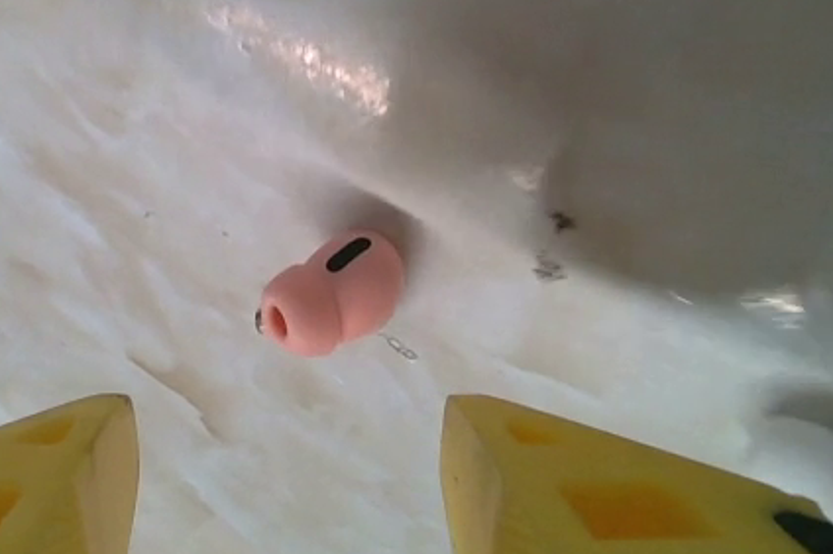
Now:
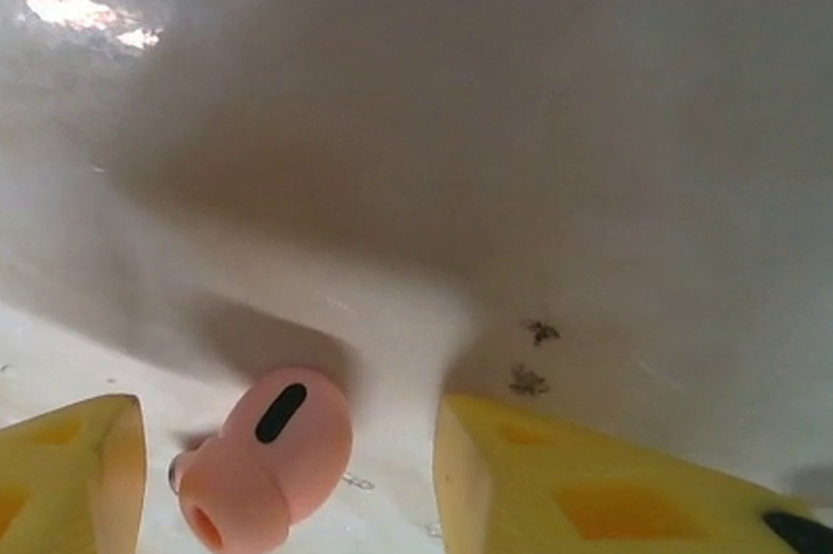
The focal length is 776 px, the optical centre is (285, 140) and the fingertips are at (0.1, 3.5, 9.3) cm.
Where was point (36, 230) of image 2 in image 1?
[192, 97]
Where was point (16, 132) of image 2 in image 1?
[193, 16]
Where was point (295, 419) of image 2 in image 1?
[358, 260]
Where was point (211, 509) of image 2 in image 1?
[283, 307]
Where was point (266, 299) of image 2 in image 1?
[354, 175]
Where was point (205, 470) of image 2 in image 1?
[283, 279]
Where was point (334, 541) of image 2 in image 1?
[379, 408]
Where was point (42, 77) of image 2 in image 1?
out of view
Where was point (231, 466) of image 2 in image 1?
[304, 280]
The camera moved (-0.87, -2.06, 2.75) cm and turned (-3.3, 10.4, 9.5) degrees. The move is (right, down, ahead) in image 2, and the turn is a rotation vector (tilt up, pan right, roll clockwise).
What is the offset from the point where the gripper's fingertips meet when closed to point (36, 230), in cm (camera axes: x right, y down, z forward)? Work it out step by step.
In image 1: (192, 97)
Lens distortion: small
Corrected for the turn = (192, 97) rotated by (3.3, -10.4, -9.5) degrees = (34, 78)
Shift in y = 78 − 230 = -152 px
Pixels from centre = 78 − 140 = -62 px
Depth = (focal length × move down − pixels from centre × move ahead) ÷ shift = (776 × (-2.06) − (-62) × 2.75) ÷ (-152) = (-1598.56 − (-170.5)) ÷ (-152) = -1428.06 ÷ (-152) = 9.4 cm
Right of the camera = (x − centre x) × depth ÷ focal length = (36 − 285) × 9.4 ÷ 776 = -3.0 cm
Down from the camera = (y − centre y) × depth ÷ focal length = (230 − 140) × 9.4 ÷ 776 = 1.1 cm
From the fingertips = (right, down, depth) − fingertips = (-3.0, 1.1, 9.4) − (0.1, 3.5, 9.3) = (-3.1, -2.4, 0.1) cm
Is that point where the fingertips would close? no
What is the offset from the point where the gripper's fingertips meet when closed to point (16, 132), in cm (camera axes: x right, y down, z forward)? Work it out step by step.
In image 1: (193, 16)
Lens distortion: small
Corrected for the turn = (193, 16) rotated by (3.3, -10.4, -9.5) degrees = (20, -6)
Shift in y = -6 − 132 = -138 px
Pixels from centre = -6 − 140 = -146 px
Depth = (focal length × move down − pixels from centre × move ahead) ÷ shift = (776 × (-2.06) − (-146) × 2.75) ÷ (-138) = (-1598.56 − (-401.5)) ÷ (-138) = -1197.06 ÷ (-138) = 8.7 cm
Right of the camera = (x − centre x) × depth ÷ focal length = (16 − 285) × 8.7 ÷ 776 = -3.0 cm
Down from the camera = (y − centre y) × depth ÷ focal length = (132 − 140) × 8.7 ÷ 776 = -0.1 cm
From the fingertips = (right, down, depth) − fingertips = (-3.0, -0.1, 8.7) − (0.1, 3.5, 9.3) = (-3.1, -3.6, -0.6) cm
Is that point where the fingertips would close? no
